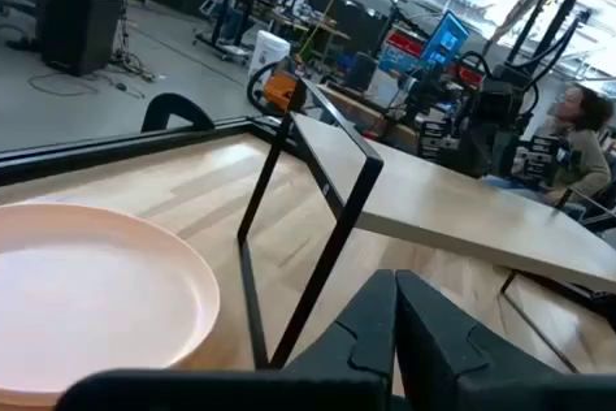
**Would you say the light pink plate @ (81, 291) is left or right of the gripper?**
left

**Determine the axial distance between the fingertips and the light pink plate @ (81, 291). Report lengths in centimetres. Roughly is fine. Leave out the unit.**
17

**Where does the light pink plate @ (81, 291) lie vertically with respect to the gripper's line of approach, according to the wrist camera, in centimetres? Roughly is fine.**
down by 10

